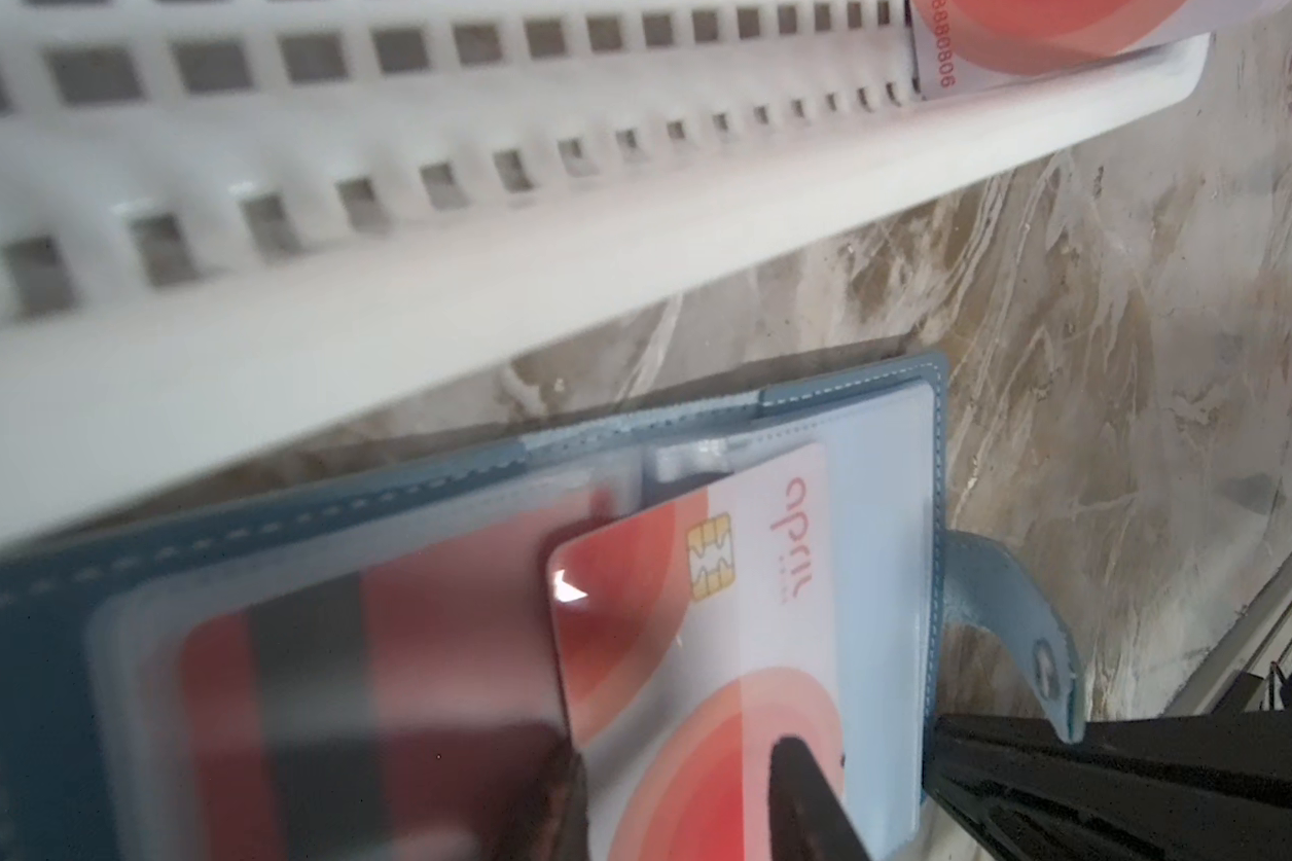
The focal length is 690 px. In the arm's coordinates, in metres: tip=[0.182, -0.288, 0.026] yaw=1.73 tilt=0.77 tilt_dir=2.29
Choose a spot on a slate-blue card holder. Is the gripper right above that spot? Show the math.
Slate-blue card holder: pixel (1, 708)
Where the gripper would land: (628, 760)
Error right in the picture ≈ -0.065 m
Error up in the picture ≈ 0.028 m
Picture right, in the arm's axes = (cos(yaw), sin(yaw)) = (cos(1.73), sin(1.73)) = (-0.159, 0.987)
Picture up, in the arm's axes = (-sin(yaw), cos(yaw)) = (-0.987, -0.159)
Move = error right * picture right + error up * picture up = -0.065 * (-0.159, 0.987) + 0.028 * (-0.987, -0.159) = (-0.017, -0.069) m
New position = tip + move = (0.182, -0.288) + (-0.017, -0.069) = (0.165, -0.357) m
Distance to move = sqrt((-0.017)^2 + (-0.069)^2) = 0.071 m
Lined up (within 0.02 m)? 0.071 >= 0.02, so no
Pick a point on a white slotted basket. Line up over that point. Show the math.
White slotted basket: pixel (341, 13)
Where the gripper would land: (628, 760)
Error right in the picture ≈ -0.035 m
Error up in the picture ≈ 0.091 m
Picture right, in the arm's axes = (cos(yaw), sin(yaw)) = (cos(1.73), sin(1.73)) = (-0.159, 0.987)
Picture up, in the arm's axes = (-sin(yaw), cos(yaw)) = (-0.987, -0.159)
Move = error right * picture right + error up * picture up = -0.035 * (-0.159, 0.987) + 0.091 * (-0.987, -0.159) = (-0.084, -0.049) m
New position = tip + move = (0.182, -0.288) + (-0.084, -0.049) = (0.098, -0.337) m
Distance to move = sqrt((-0.084)^2 + (-0.049)^2) = 0.097 m
Lined up to begin with (within 0.02 m)? 0.097 >= 0.02, so no
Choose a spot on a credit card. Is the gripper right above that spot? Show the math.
Credit card: pixel (757, 600)
Where the gripper would land: (628, 760)
Error right in the picture ≈ 0.026 m
Error up in the picture ≈ 0.016 m
Picture right, in the arm's axes = (cos(yaw), sin(yaw)) = (cos(1.73), sin(1.73)) = (-0.159, 0.987)
Picture up, in the arm's axes = (-sin(yaw), cos(yaw)) = (-0.987, -0.159)
Move = error right * picture right + error up * picture up = 0.026 * (-0.159, 0.987) + 0.016 * (-0.987, -0.159) = (-0.020, 0.023) m
New position = tip + move = (0.182, -0.288) + (-0.020, 0.023) = (0.162, -0.265) m
Distance to move = sqrt((-0.020)^2 + 0.023^2) = 0.030 m
Lined up (within 0.02 m)? 0.030 >= 0.02, so no
